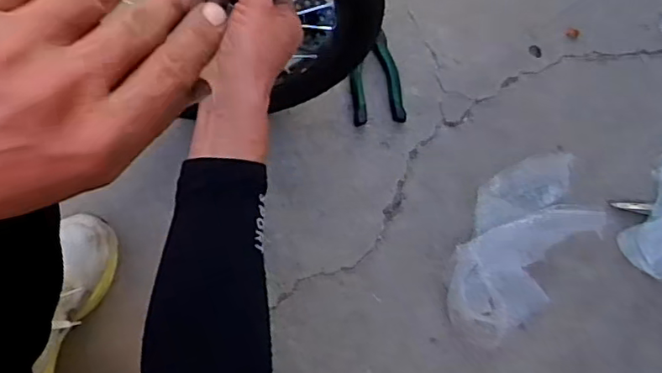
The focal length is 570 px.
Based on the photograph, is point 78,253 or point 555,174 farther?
point 555,174

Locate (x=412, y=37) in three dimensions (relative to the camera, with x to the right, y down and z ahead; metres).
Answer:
(0.112, -0.205, 0.792)

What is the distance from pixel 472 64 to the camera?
80.4 centimetres

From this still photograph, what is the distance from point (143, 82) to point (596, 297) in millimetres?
770

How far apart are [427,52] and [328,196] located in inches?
9.63

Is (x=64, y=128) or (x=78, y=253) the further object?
(x=78, y=253)

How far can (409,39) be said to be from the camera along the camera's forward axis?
78.6 cm

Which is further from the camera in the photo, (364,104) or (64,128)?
(364,104)

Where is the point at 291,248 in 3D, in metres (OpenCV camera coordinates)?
(-0.053, 0.082, 0.761)

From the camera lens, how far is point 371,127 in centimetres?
77.2

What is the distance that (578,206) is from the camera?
0.816m

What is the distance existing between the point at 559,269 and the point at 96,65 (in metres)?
0.735

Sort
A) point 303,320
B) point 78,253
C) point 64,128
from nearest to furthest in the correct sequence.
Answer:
point 64,128, point 78,253, point 303,320

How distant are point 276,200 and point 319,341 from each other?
193 millimetres

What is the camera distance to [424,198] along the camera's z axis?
2.569 feet

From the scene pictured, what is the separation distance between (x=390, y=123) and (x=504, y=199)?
190mm

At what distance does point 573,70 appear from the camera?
0.850 meters

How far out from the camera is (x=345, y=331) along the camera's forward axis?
0.759 meters

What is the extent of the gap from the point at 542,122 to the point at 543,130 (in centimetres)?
1.3

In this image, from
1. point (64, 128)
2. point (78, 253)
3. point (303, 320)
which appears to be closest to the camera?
point (64, 128)

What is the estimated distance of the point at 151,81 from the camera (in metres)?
0.226

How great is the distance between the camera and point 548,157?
807 millimetres

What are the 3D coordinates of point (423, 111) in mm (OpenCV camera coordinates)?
(128, -104, 793)
